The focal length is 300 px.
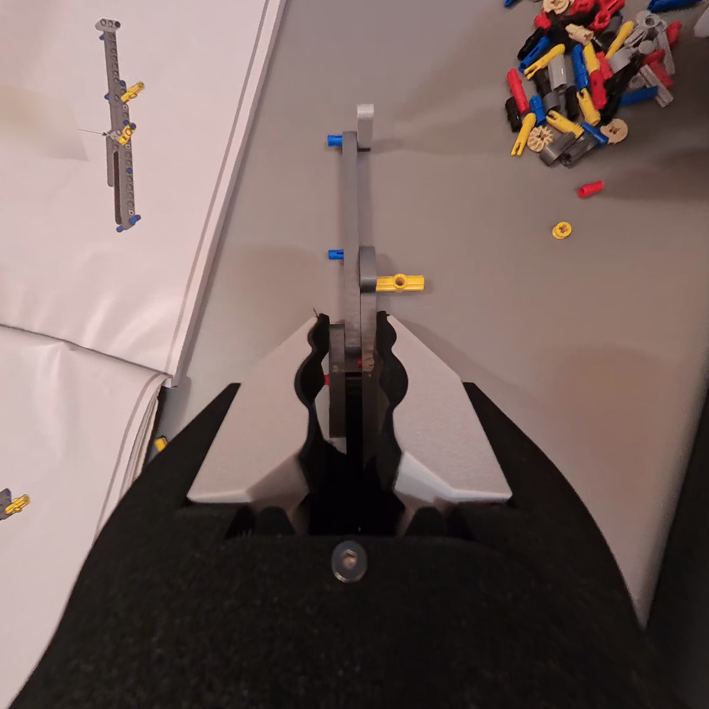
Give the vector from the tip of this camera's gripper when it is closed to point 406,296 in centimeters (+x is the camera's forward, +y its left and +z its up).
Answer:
(0.5, -2.8, 1.6)

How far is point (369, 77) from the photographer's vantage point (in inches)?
6.61

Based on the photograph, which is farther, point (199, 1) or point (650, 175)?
point (199, 1)

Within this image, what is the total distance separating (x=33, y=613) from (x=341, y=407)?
0.199 m

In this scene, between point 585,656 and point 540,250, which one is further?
point 540,250

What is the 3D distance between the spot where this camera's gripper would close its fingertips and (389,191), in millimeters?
78

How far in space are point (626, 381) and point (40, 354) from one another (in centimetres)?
30.4

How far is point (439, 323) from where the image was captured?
0.155m

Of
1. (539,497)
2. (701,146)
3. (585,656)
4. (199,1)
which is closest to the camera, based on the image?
(585,656)

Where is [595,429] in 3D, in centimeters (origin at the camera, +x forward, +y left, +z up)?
(14.5, -11.7, -3.6)

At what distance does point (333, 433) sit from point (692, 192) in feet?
0.707

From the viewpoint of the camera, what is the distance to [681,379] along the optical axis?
0.143 meters

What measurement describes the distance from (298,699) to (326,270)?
15.4 centimetres

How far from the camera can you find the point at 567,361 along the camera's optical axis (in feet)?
0.487

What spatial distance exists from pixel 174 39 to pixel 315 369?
22.5cm

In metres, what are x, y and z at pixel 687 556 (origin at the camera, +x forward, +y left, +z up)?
(0.129, -0.145, -0.088)

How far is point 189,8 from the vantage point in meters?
0.177

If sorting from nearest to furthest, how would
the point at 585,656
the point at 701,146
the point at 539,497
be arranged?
the point at 585,656 < the point at 539,497 < the point at 701,146

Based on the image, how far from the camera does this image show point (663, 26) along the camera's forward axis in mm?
153

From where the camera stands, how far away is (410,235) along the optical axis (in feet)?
0.525

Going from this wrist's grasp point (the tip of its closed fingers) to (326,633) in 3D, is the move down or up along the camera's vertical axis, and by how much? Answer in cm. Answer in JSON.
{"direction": "down", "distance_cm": 5.4}

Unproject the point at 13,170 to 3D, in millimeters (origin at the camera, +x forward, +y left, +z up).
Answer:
(178, 204, 110)

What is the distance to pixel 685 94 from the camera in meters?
0.152

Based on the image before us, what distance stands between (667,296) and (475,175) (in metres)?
0.113

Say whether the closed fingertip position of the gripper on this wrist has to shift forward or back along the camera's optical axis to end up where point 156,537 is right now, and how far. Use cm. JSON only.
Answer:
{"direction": "back", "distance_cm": 9.6}

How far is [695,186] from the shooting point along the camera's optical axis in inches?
5.85

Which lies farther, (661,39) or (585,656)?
(661,39)
